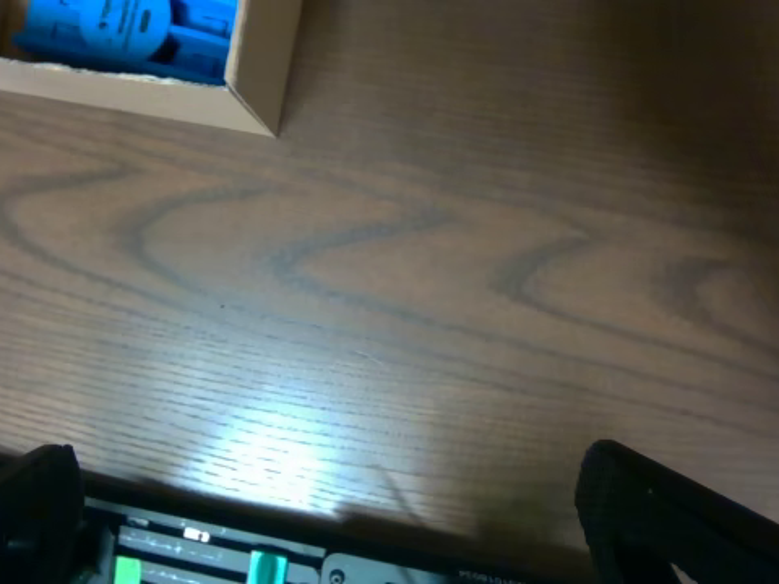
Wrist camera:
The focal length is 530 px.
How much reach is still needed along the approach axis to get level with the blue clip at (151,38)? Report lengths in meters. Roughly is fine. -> about 0.25 meters
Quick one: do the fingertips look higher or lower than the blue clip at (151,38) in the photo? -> lower
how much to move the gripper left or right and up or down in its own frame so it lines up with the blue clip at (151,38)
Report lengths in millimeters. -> 99 millimeters left and 78 millimeters up
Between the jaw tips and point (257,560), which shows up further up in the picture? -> the jaw tips
